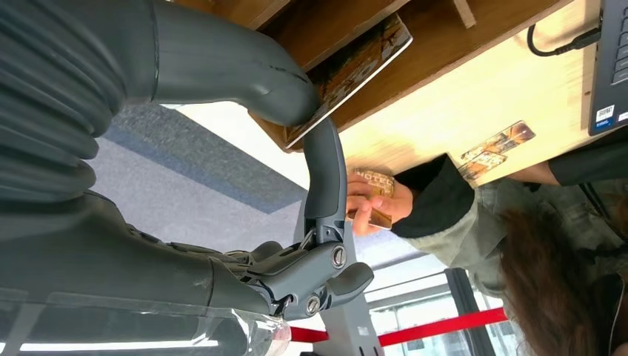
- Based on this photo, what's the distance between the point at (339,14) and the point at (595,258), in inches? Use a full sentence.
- The point at (339,14) and the point at (595,258) are 27.4 in apart.
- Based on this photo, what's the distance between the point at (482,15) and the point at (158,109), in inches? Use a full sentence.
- The point at (482,15) and the point at (158,109) are 56.7 in apart.
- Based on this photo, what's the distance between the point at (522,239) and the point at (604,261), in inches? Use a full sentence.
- The point at (522,239) and the point at (604,261) are 5.1 in apart.
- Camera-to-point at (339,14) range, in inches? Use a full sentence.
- The estimated depth of the point at (339,14) from the camera is 6.2 in.
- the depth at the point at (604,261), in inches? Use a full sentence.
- In camera coordinates, the point at (604,261) has a depth of 22.9 in.
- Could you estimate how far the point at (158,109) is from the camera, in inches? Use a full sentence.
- The range from the camera to the point at (158,109) is 53.9 in.
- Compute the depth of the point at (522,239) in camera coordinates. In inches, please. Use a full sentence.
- Looking through the camera, the point at (522,239) is about 24.7 in away.
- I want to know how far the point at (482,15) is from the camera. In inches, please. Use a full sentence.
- Along the camera's viewing axis, the point at (482,15) is 5.5 in out.
